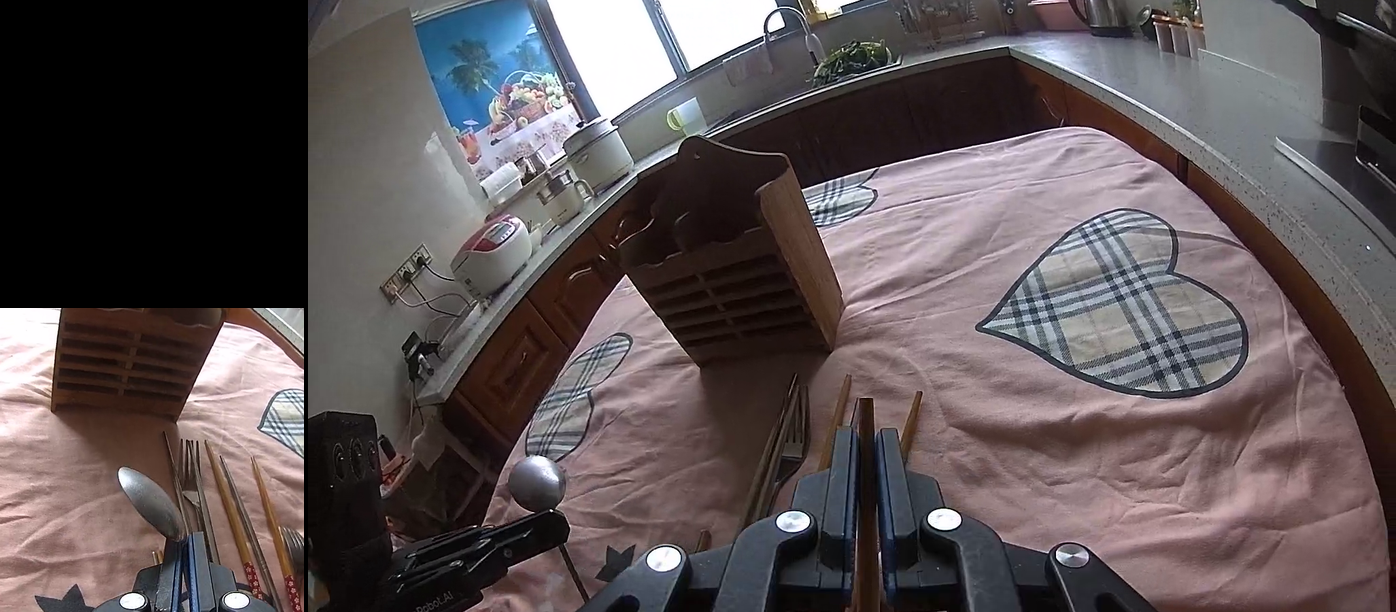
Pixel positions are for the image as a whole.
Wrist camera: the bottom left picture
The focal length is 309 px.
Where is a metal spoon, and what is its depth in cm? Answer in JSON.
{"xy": [152, 504], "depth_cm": 11.2}
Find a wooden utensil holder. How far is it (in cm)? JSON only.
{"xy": [131, 355], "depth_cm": 26.8}
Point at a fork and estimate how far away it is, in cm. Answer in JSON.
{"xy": [191, 465], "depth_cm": 30.0}
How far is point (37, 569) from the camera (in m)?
0.179
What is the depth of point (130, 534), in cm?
22.6
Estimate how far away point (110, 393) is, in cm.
29.4
